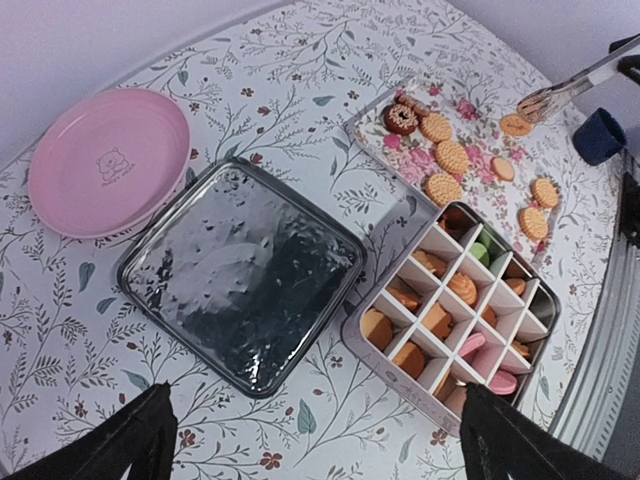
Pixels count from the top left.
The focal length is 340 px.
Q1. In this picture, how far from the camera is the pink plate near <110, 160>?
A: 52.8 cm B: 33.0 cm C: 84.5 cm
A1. B

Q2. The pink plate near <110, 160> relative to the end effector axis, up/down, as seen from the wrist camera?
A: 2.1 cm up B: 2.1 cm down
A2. A

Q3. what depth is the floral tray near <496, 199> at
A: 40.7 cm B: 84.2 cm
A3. A

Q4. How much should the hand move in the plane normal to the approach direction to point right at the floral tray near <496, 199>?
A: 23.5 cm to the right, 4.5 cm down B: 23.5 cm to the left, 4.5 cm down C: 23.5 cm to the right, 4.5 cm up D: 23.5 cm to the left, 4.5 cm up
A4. A

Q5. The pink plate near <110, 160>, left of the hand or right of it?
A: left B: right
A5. A

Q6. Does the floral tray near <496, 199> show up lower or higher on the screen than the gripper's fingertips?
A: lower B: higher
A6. B

